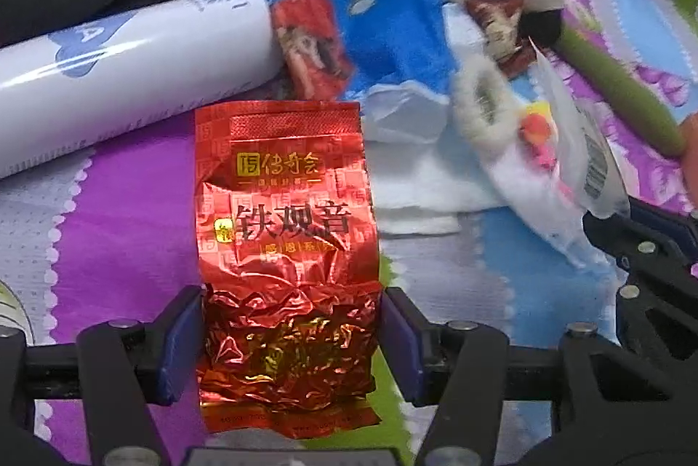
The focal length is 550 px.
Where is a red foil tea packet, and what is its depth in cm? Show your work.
Location: (289, 255)
Edge pixels: (284, 101), (292, 436)
Apparent span = sqrt((292 - 284)^2 + (436 - 101)^2) = 335 px
Actual span: about 10.0 cm
Distance from the camera = focal length * actual span / apparent span = 550 * 10.0 / 335 = 16.4 cm
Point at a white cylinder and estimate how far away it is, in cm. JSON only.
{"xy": [6, 111], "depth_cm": 21.7}
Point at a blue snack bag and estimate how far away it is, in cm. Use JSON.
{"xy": [358, 19], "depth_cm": 30.9}
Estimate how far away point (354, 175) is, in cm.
16.7
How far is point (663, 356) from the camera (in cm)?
12.3
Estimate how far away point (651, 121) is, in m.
0.358
